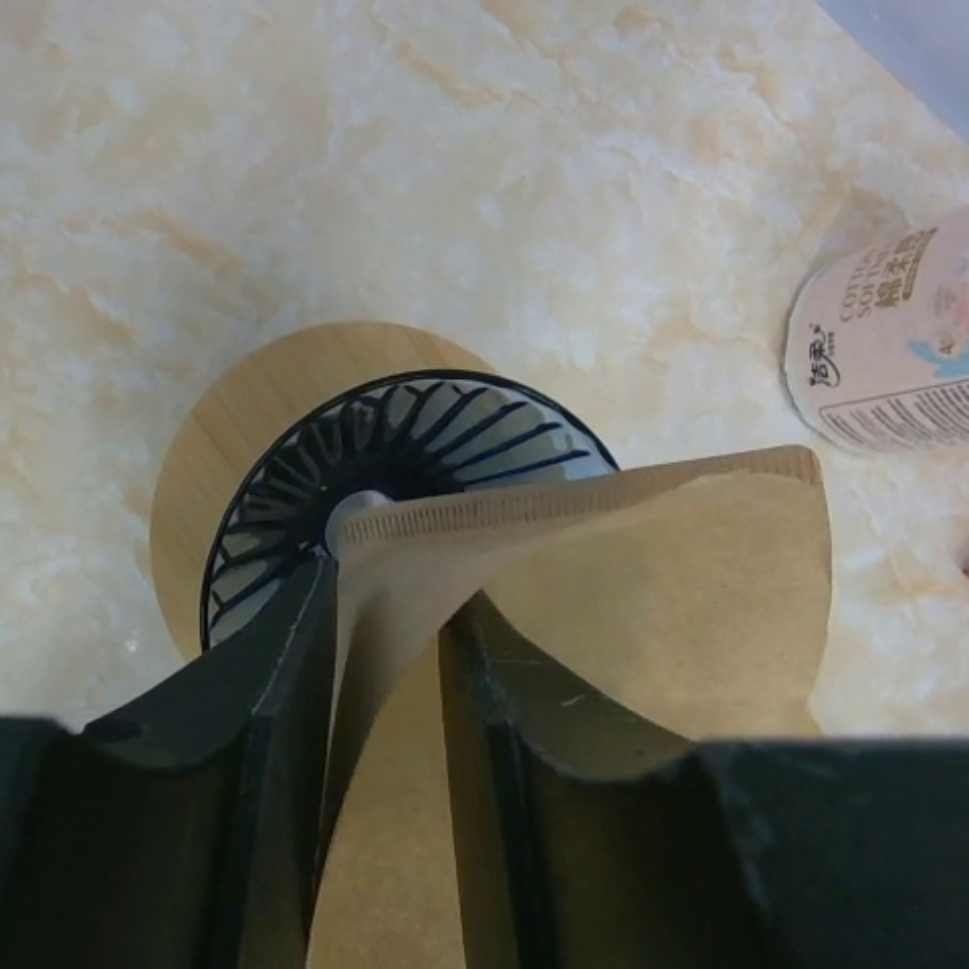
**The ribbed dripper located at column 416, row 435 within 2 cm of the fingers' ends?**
no

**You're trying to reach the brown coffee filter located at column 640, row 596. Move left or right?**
right

